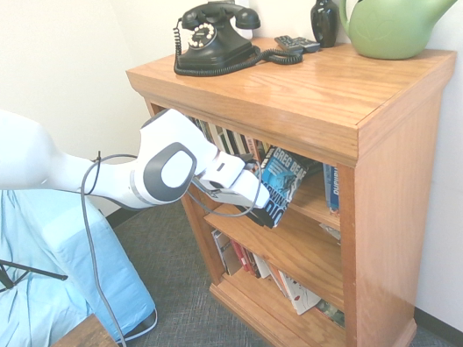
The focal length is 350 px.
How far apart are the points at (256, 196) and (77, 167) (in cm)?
31.8
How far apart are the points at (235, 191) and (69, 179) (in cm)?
28.2
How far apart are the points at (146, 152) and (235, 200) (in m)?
0.21
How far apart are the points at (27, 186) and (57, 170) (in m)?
0.07
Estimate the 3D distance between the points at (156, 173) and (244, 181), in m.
0.16
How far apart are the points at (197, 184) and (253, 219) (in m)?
0.17
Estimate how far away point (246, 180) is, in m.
0.66
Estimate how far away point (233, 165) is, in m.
0.66
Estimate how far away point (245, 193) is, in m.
0.65
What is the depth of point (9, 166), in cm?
43.9
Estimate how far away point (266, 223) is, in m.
0.78
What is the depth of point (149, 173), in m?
0.58
